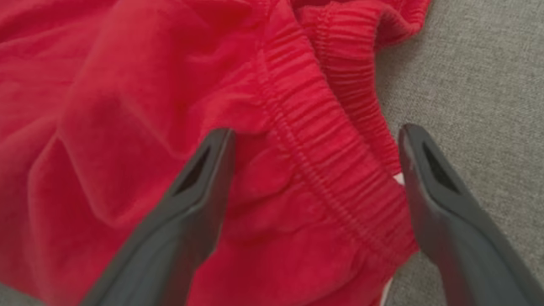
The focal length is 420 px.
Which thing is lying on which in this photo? The red garment is lying on a grey, woven-looking surface.
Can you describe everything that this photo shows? A rumpled red garment with a gathered, elastic-looking band fills much of the view. It lies on a grey, woven-looking surface. Two dark gripper fingers reach in from the bottom of the photo, on either side of part of the band.
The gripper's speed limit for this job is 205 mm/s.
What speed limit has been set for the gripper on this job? The speed limit is 205 mm/s.
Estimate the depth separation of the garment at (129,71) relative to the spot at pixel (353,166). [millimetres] 32 mm
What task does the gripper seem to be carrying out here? It seems to be handling a piece of clothing, perhaps to pick it up or fold it.
